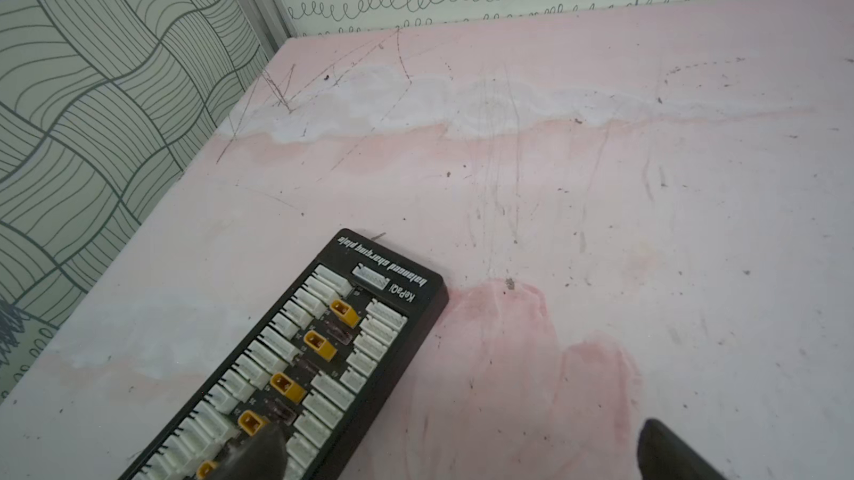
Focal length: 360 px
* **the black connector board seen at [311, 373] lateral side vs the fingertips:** left
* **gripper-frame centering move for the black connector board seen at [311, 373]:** left 0.063 m and down 0.026 m
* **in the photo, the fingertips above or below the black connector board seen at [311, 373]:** below
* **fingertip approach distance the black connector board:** 0.047 m
